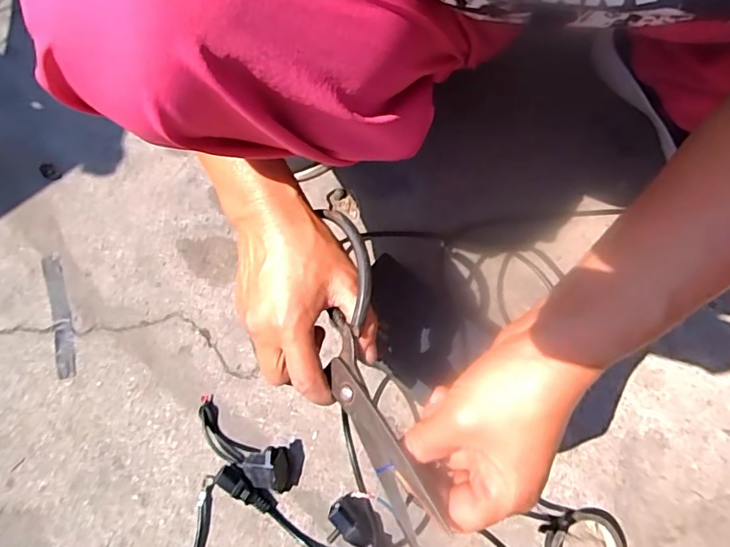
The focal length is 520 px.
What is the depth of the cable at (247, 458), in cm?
47.1
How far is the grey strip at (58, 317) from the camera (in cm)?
53.3
